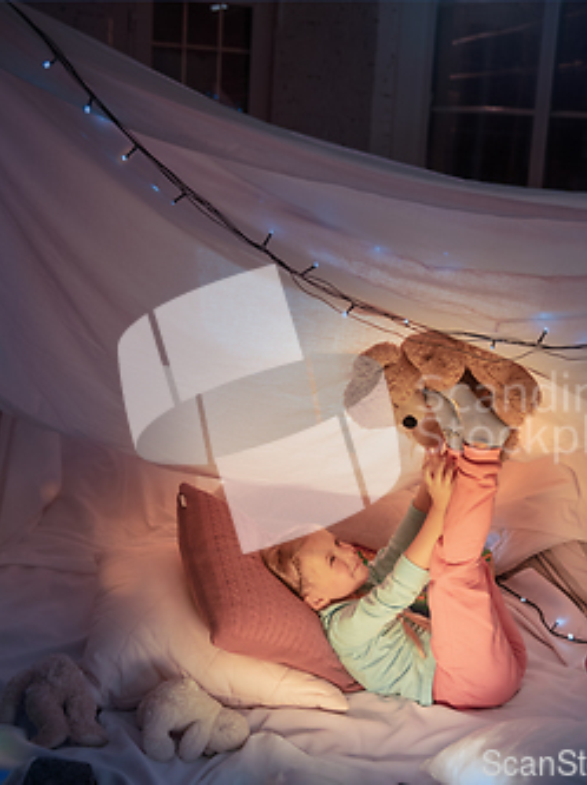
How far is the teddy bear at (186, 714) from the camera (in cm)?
175.3
